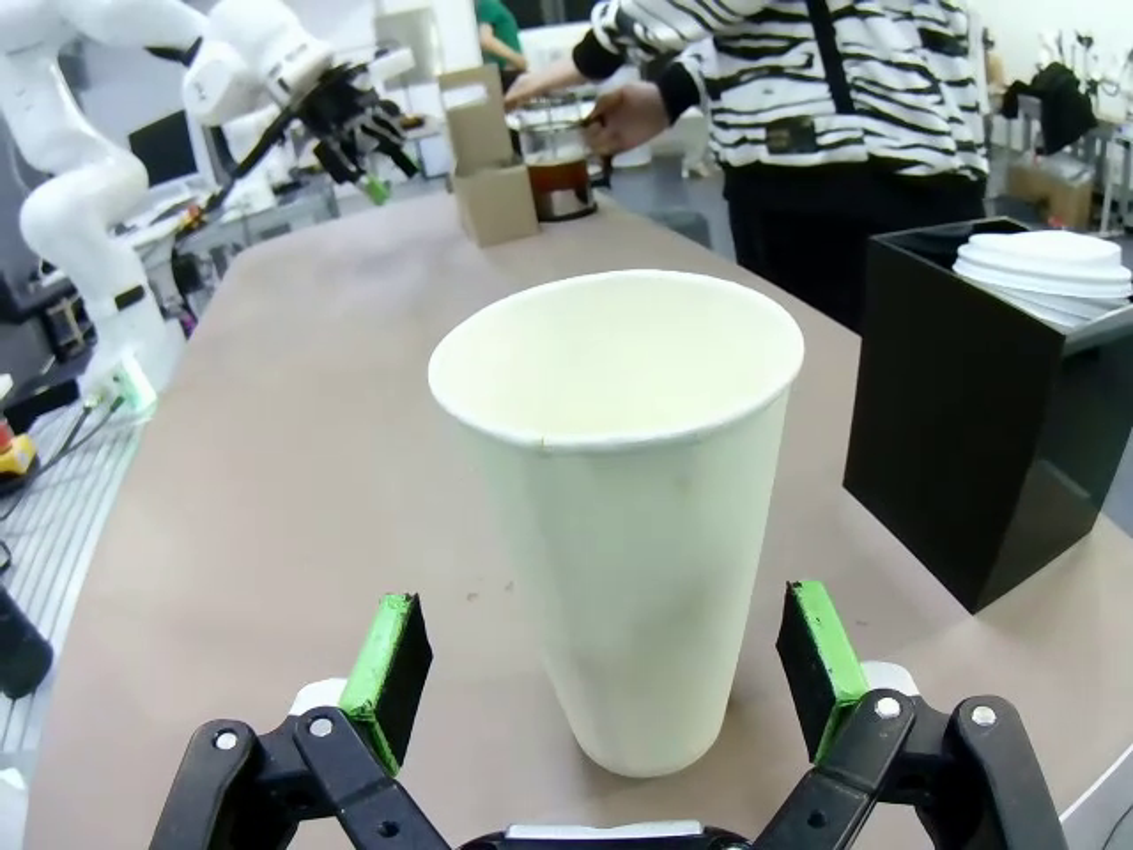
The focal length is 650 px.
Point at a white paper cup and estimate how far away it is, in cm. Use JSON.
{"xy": [636, 516], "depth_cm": 13.0}
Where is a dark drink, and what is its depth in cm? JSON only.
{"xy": [560, 179], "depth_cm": 81.9}
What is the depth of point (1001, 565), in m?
0.231
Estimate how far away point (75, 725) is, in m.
0.248
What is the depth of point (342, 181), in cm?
66.1
